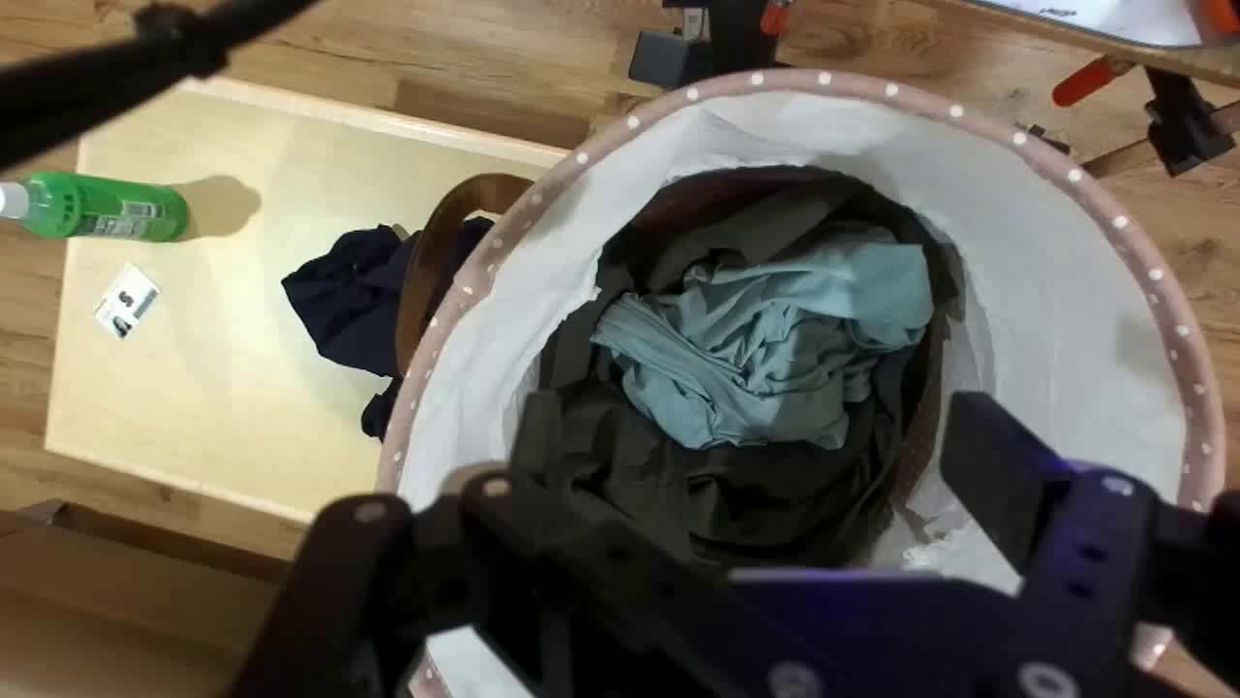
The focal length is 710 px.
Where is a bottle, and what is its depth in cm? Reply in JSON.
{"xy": [108, 207], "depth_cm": 72.6}
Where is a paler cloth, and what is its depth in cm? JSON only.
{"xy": [765, 353], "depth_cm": 56.9}
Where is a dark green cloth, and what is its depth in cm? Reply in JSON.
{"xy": [774, 490], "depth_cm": 57.1}
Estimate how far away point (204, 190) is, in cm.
82.4
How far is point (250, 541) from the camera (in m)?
1.416
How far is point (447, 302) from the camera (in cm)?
31.1
